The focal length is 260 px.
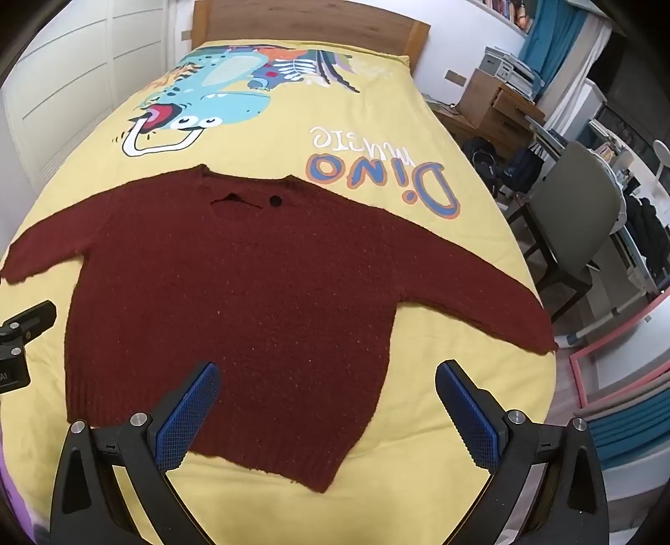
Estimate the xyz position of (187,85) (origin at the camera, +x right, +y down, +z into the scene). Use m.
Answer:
(-0.589, -0.833, 0.700)

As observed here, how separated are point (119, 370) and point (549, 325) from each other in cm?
79.7

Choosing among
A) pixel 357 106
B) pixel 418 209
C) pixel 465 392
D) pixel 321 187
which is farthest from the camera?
pixel 357 106

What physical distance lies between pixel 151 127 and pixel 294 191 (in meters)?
0.557

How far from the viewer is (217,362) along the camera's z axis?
283 millimetres

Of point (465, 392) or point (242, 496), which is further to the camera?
point (242, 496)

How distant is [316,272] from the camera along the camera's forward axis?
0.365m

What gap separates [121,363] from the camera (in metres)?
0.253

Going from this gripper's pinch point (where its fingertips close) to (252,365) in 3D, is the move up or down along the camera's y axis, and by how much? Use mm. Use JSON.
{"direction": "down", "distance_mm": 57}

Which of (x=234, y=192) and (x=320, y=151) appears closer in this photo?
(x=234, y=192)

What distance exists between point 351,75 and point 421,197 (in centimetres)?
98.1

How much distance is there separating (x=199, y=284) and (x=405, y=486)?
38.2 centimetres

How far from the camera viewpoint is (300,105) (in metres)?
0.686

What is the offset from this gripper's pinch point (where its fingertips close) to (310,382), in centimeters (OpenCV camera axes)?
(-2.5, 7.7, 16.6)

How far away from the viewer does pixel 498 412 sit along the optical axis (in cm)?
6.5

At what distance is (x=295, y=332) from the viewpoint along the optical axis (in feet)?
1.050

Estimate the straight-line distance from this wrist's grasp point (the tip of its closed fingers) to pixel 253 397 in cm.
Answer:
19.5

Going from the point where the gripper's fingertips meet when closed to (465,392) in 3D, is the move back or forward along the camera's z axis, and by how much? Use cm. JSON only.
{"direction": "back", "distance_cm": 5.0}

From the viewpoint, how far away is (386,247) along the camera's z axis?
407 millimetres

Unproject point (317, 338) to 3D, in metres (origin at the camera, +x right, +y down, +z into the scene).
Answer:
(-0.016, 0.065, 0.321)

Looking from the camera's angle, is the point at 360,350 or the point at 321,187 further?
the point at 321,187

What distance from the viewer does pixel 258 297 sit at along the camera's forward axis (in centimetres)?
33.4

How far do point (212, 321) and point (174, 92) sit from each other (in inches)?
38.50

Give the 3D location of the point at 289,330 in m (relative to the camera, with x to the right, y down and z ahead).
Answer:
(-0.051, 0.054, 0.320)

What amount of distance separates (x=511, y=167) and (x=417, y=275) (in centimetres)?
169.7

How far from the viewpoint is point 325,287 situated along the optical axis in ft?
1.167

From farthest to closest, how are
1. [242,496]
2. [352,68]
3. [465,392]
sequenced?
[352,68], [242,496], [465,392]
